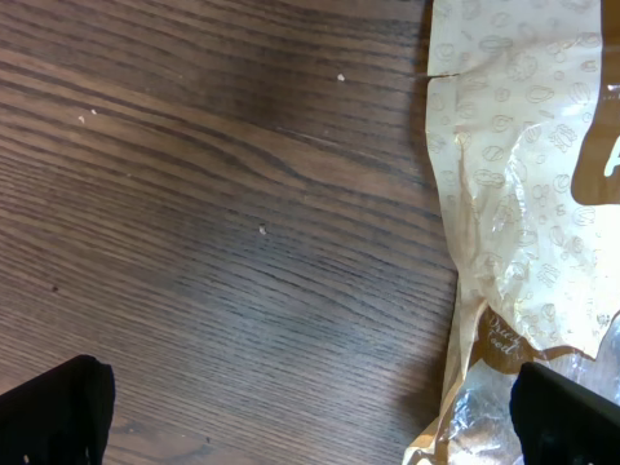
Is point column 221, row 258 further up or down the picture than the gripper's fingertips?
up
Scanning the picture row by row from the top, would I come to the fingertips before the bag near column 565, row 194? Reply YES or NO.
NO
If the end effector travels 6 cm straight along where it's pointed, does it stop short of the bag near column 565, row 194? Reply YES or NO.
NO
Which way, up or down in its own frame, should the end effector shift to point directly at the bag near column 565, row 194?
up
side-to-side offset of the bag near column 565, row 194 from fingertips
right 0.074 m
